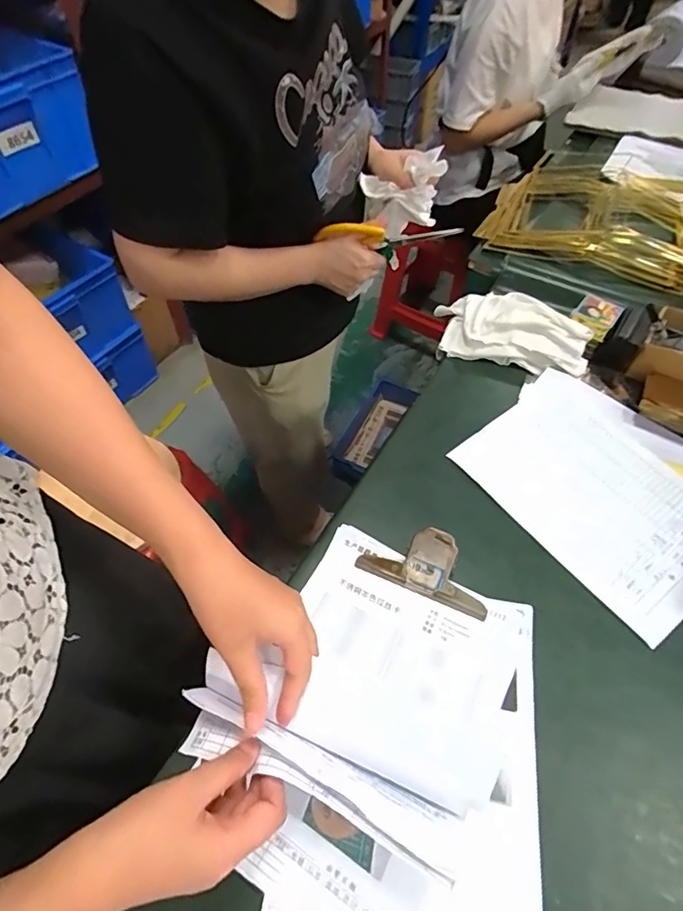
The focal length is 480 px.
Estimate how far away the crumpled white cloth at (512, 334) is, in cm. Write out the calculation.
Edge pixels: (434, 314), (587, 345)
Real size ≈ 22.9 cm
Size in the image = sqrt((587 - 434)^2 + (345 - 314)^2) = 156 px
Distance = focal length * real size / size in the image = 480 * 22.9 / 156 = 70.5 cm
